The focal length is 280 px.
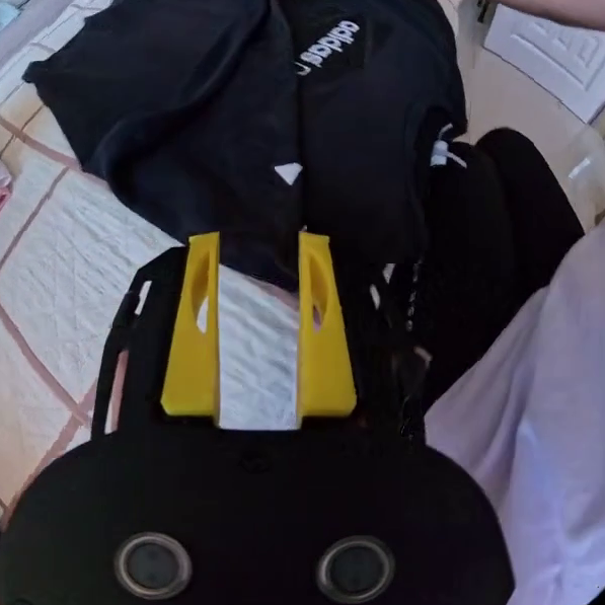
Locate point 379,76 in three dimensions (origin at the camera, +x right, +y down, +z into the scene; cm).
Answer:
(11.5, -27.9, 28.6)

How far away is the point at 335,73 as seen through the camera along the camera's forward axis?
0.914ft

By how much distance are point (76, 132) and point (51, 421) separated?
1.159 feet

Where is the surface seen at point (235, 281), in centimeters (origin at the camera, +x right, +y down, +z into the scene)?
(-5.5, -1.7, 23.1)

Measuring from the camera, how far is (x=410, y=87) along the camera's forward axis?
0.29 meters

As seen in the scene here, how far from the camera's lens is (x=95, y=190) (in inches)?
9.18

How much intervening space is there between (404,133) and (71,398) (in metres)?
0.45

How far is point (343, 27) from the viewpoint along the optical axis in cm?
29.8

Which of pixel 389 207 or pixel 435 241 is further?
pixel 435 241

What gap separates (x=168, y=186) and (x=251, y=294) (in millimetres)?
132

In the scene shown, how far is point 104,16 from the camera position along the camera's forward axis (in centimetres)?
27.3

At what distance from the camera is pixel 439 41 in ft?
1.04

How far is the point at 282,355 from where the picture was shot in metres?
0.23

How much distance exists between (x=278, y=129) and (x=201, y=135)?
84 mm

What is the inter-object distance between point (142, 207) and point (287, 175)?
0.14 meters

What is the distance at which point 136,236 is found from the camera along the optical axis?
22.7cm

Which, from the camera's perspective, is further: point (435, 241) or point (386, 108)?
point (435, 241)

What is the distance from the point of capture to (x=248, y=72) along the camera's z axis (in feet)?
0.89

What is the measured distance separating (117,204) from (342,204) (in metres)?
0.23

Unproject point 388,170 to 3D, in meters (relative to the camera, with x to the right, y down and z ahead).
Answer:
(0.097, -0.135, 0.278)
